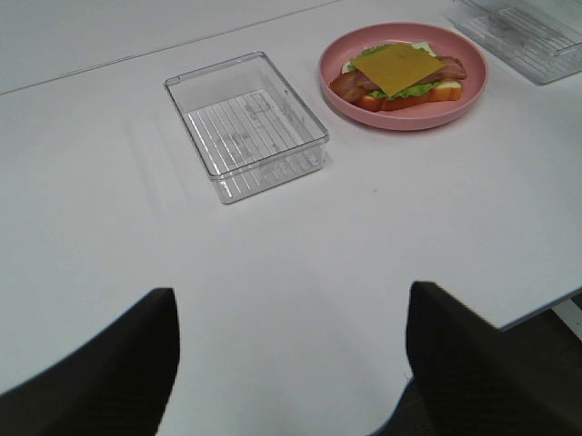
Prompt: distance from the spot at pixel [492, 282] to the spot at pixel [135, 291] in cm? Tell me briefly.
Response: It's about 32.0 centimetres.

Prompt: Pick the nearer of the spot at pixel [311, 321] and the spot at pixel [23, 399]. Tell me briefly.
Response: I'd say the spot at pixel [23, 399].

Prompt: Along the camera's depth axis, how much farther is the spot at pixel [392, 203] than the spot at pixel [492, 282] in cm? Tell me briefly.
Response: The spot at pixel [392, 203] is farther by 6.6 centimetres.

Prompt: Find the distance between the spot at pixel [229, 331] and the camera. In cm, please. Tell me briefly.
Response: The spot at pixel [229, 331] sits about 38.1 centimetres away.

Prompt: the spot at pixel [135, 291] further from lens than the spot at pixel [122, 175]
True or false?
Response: false

